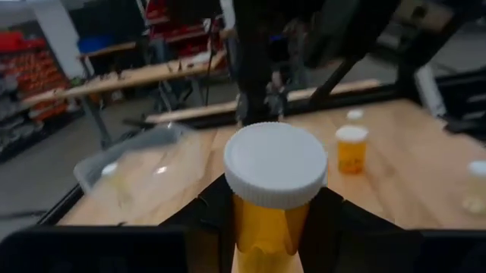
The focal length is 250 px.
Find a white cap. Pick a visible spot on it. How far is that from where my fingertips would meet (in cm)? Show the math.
Where the fingertips would meet: pixel (267, 182), depth ≈ 11.0 cm
White cap: pixel (276, 155), depth ≈ 6.5 cm
Ahead = object depth − fingertip depth = 6.5 − 11.0 = -4.5 cm
Right of the fingertips ≈ -0.2 cm
Down from the fingertips ≈ -1.5 cm
Total distance = √(ahead² + right² + down²) = √((-4.5)² + (-0.2)² + (-1.5)²) = 4.7 cm
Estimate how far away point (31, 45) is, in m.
3.783
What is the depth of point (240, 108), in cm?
69.5
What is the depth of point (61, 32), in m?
4.016
